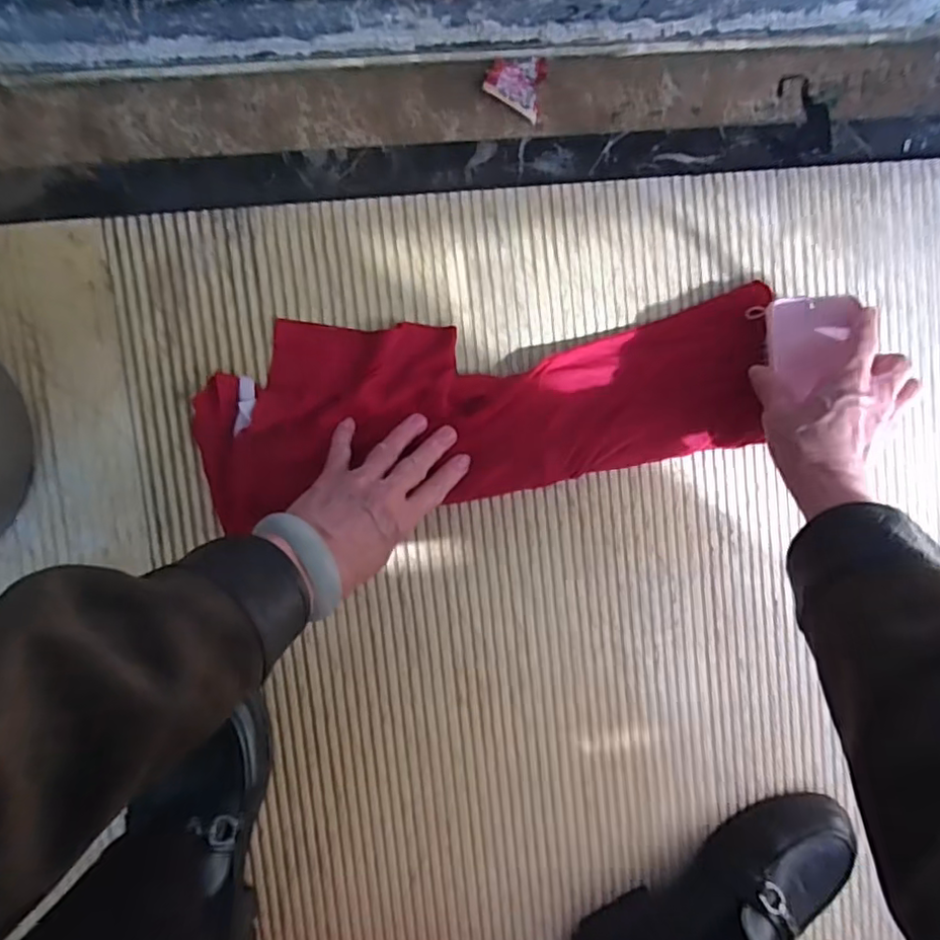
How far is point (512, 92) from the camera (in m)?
0.477
